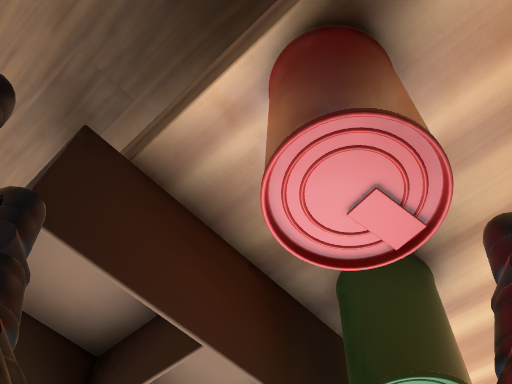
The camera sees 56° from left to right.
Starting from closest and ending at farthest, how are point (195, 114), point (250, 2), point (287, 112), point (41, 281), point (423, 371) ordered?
point (287, 112) → point (423, 371) → point (195, 114) → point (41, 281) → point (250, 2)

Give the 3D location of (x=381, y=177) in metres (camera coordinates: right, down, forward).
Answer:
(0.040, -0.005, 0.155)

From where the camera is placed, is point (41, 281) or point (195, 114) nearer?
point (195, 114)

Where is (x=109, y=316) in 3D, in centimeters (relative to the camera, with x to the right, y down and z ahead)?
(-10.1, 8.6, 33.2)

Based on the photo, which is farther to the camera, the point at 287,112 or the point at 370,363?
the point at 370,363

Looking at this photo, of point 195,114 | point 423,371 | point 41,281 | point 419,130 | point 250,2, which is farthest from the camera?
point 250,2

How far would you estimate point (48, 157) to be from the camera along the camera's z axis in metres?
1.135

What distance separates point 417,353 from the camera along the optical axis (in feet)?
0.753

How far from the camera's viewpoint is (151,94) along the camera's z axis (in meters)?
1.036

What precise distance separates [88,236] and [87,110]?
0.926 m

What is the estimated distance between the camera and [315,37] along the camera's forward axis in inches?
8.42

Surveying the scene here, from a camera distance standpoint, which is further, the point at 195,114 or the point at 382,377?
the point at 195,114

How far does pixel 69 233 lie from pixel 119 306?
0.137 meters

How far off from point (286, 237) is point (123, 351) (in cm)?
21.1

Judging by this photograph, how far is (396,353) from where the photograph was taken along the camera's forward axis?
0.761 feet

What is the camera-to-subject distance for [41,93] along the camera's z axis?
104.8 cm

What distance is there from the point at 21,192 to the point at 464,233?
0.240 m

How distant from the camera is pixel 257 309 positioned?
278 mm

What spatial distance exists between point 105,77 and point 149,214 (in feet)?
2.789

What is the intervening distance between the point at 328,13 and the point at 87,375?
0.946ft

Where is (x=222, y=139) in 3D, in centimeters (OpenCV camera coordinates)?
(-1.8, -2.8, 25.8)

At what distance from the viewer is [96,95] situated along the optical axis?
1044 millimetres

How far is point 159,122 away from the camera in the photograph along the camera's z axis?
28.0 centimetres
